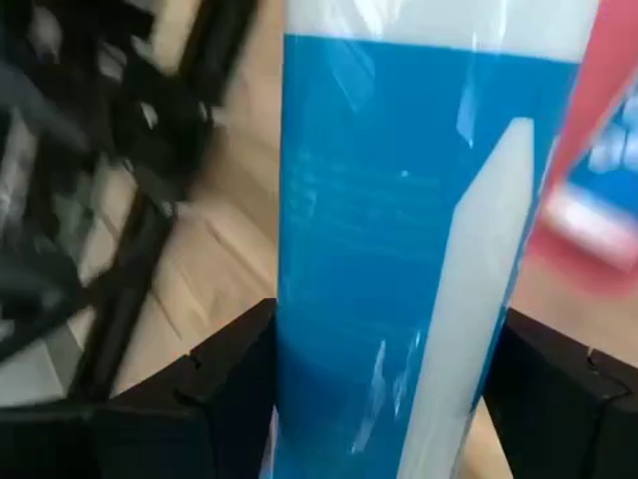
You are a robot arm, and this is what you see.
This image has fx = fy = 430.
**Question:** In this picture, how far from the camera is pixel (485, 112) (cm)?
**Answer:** Roughly 5.9 cm from the viewpoint.

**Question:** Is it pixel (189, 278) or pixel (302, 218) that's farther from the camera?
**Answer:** Pixel (189, 278) is farther.

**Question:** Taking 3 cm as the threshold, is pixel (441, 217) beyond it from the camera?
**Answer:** Yes.

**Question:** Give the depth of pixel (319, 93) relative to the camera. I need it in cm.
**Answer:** Estimated at 6.4 cm.

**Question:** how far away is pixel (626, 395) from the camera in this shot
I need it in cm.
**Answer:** 5.8 cm or so.

